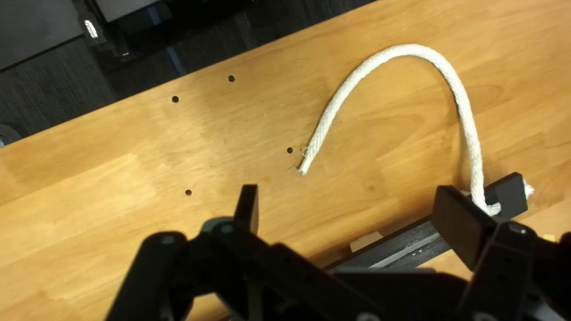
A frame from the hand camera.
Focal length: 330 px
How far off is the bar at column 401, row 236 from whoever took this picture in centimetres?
Measured from the camera, the bar at column 401, row 236 is 49.6 cm away.
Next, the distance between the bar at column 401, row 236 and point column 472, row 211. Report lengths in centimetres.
The 3D distance between the bar at column 401, row 236 and point column 472, row 211 comes to 39.1 cm.
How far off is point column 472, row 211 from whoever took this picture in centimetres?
Point column 472, row 211 has a depth from the camera of 12.9 cm.
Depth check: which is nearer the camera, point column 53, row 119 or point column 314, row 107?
Between point column 53, row 119 and point column 314, row 107, the one that comes first in depth is point column 314, row 107.
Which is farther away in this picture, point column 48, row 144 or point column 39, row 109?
Checking point column 48, row 144 against point column 39, row 109, the farther from the camera turns out to be point column 39, row 109.
